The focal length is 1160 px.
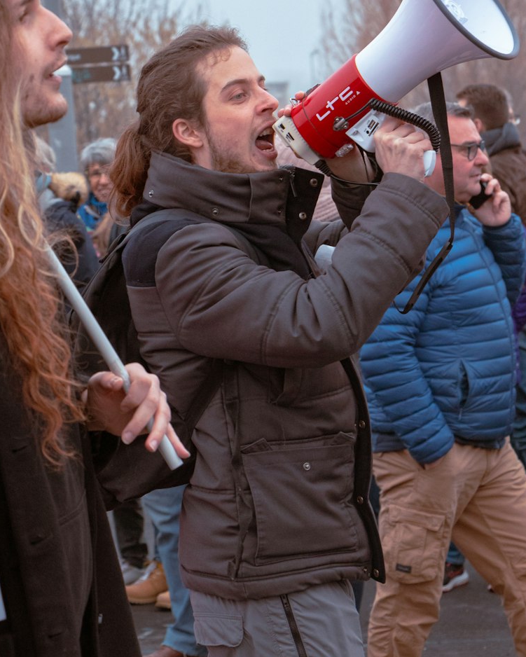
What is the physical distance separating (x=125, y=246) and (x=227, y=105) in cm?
40

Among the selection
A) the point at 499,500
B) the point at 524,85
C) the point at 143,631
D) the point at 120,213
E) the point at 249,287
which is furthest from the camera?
the point at 524,85

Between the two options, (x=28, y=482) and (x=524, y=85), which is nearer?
(x=28, y=482)

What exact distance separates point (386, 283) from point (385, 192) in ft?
0.66

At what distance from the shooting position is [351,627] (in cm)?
249

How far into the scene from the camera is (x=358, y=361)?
11.8 feet

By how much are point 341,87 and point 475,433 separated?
1.54 m

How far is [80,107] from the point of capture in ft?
65.6

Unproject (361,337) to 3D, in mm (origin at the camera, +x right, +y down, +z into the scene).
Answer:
(199, 19, 2337)

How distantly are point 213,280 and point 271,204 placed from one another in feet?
0.91

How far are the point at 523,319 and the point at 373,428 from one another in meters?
2.47

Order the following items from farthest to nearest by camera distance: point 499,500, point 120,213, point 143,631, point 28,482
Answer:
point 143,631 → point 499,500 → point 120,213 → point 28,482

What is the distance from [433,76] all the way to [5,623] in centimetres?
161

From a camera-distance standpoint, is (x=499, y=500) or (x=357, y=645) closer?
(x=357, y=645)

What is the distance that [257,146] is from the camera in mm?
2675

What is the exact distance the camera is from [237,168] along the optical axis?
2.64 m

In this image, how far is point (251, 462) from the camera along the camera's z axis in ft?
7.92

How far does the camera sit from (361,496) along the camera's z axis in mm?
2533

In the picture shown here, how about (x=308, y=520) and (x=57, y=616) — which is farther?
(x=308, y=520)

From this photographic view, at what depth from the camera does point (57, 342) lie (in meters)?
1.70

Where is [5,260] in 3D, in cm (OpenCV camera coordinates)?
(-36, -9, 161)

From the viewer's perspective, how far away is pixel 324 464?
2.47 meters

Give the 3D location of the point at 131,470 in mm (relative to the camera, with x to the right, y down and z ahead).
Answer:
(-264, 284, 2325)
